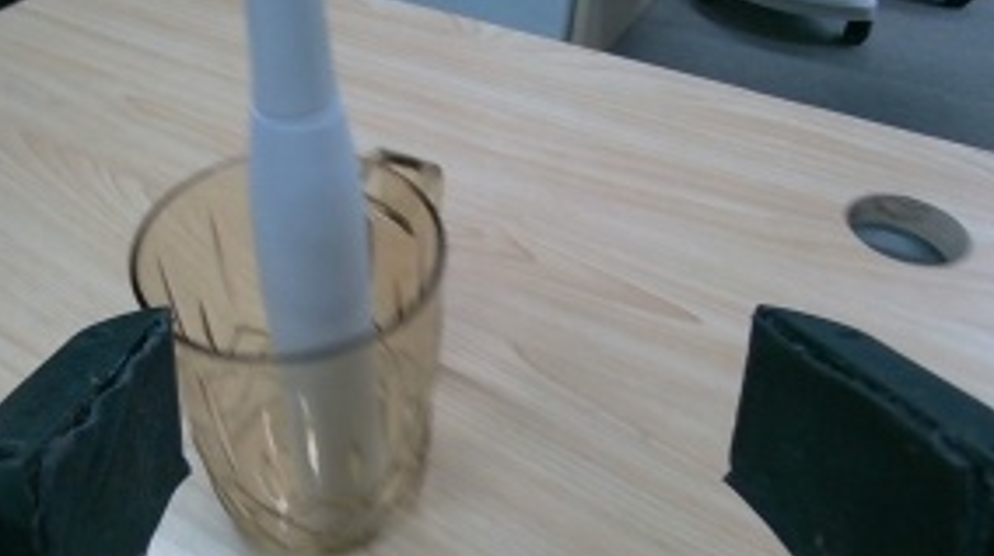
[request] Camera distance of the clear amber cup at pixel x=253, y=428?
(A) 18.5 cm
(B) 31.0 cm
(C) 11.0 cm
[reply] (A)
